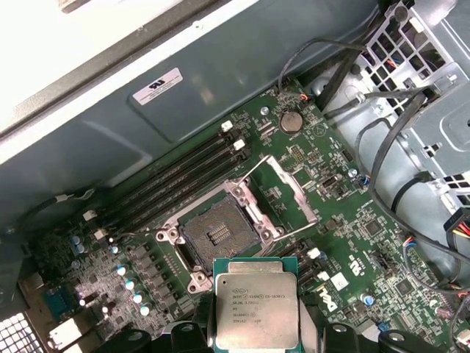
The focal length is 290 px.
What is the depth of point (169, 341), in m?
0.103
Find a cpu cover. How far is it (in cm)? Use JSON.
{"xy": [297, 192], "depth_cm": 26.8}
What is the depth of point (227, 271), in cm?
15.6
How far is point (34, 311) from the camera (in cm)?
24.1
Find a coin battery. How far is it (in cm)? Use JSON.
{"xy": [291, 122], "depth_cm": 27.1}
